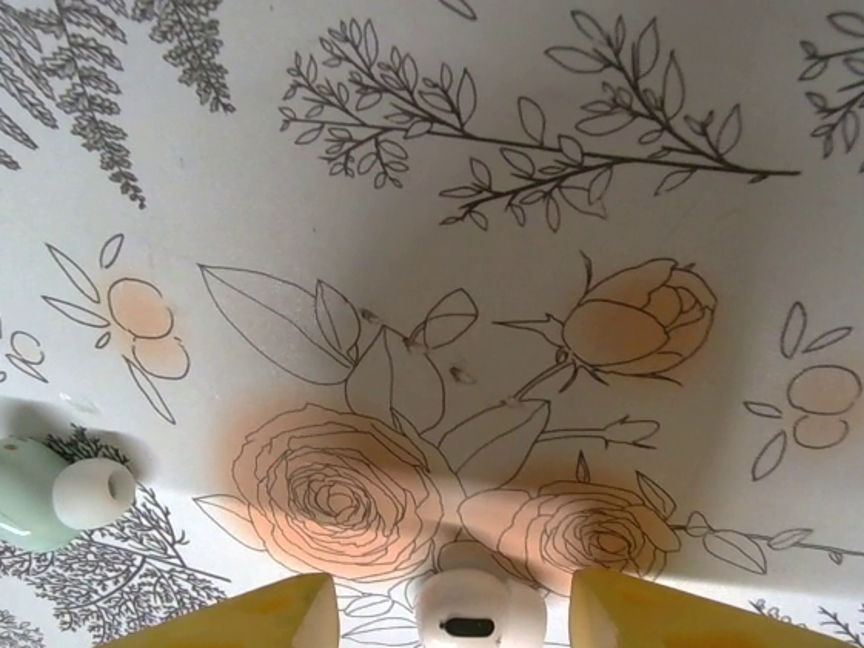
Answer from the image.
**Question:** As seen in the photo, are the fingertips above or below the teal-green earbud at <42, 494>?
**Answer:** The fingertips appear below the teal-green earbud at <42, 494> in the photo.

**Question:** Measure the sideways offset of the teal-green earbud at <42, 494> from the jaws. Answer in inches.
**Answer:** The TCP must translate sideways to align with the teal-green earbud at <42, 494>, by 2.7 inches to the left.

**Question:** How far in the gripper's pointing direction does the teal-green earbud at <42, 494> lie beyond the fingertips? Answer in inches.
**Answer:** Along the gripper's pointing direction, the teal-green earbud at <42, 494> lies ahead of the fingertips by 0.5 inches.

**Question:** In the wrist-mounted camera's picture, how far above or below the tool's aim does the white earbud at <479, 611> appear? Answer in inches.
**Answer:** From the hand camera's perspective, the white earbud at <479, 611> is offset from the gripper centerline by 0.1 inches down.

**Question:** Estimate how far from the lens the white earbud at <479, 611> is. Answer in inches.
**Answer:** The camera is separated from the white earbud at <479, 611> by 3.7 inches.

